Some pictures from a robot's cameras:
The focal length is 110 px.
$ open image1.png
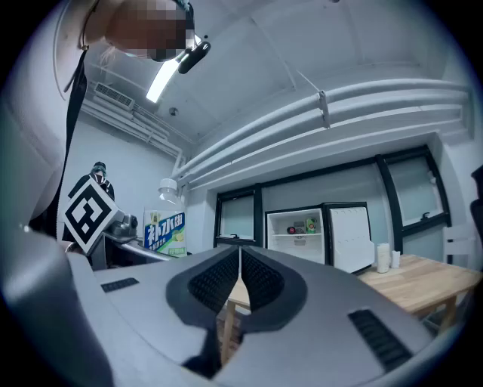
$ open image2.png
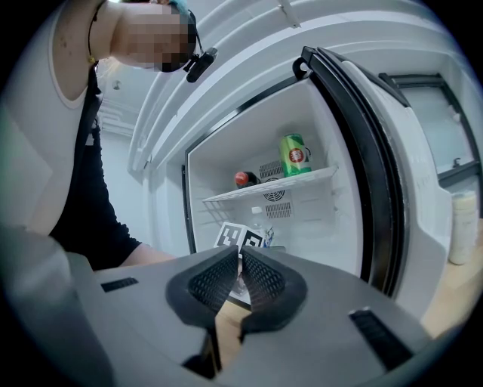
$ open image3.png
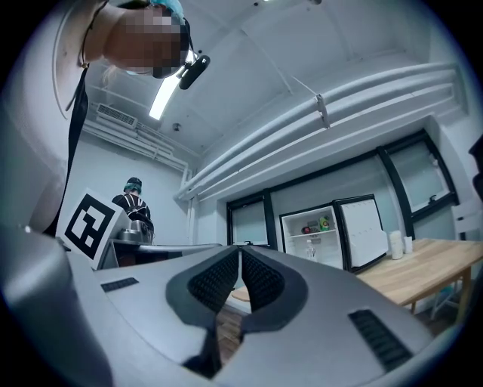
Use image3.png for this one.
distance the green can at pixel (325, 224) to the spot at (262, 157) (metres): 1.10
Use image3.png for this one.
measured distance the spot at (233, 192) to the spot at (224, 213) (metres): 0.54
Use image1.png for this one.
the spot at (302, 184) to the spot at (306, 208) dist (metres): 0.85
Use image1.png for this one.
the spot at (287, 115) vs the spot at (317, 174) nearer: spot at (287, 115)
